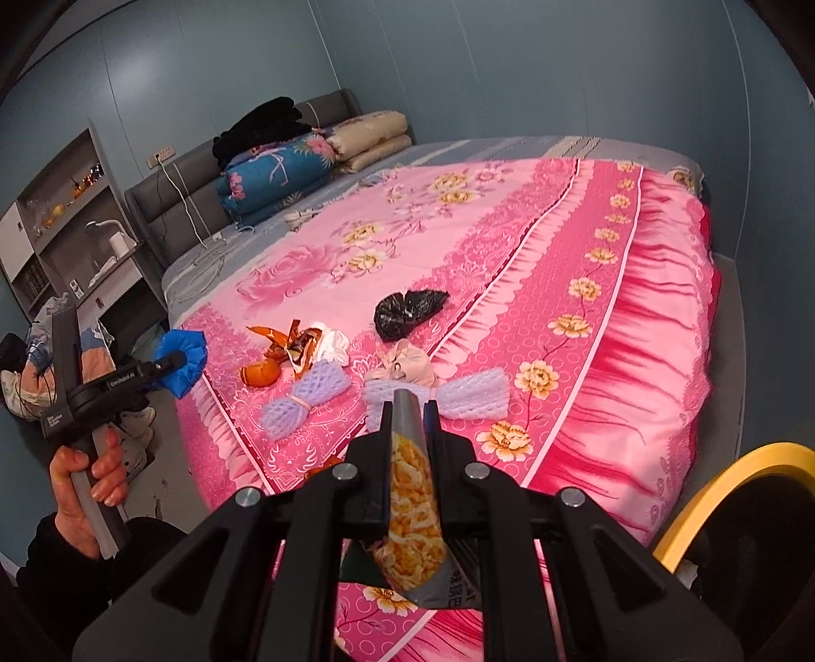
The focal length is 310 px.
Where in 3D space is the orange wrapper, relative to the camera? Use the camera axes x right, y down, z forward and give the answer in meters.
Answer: (-0.174, 0.016, 0.446)
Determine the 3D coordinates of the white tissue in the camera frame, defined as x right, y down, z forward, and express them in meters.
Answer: (-0.106, 0.018, 0.430)
